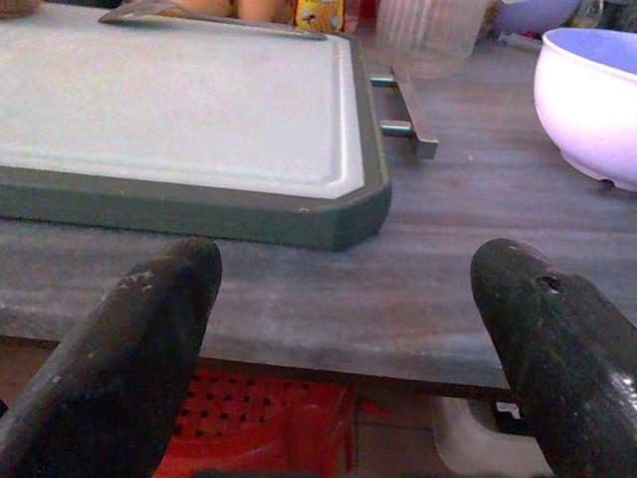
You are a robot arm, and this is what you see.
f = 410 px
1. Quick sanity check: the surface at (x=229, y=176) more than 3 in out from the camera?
yes
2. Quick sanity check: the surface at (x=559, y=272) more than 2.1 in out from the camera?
yes
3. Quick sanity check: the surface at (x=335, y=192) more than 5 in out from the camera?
yes
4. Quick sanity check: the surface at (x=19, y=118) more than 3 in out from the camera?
yes
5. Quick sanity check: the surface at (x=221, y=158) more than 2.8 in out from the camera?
yes
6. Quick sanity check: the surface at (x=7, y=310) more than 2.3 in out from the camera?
yes
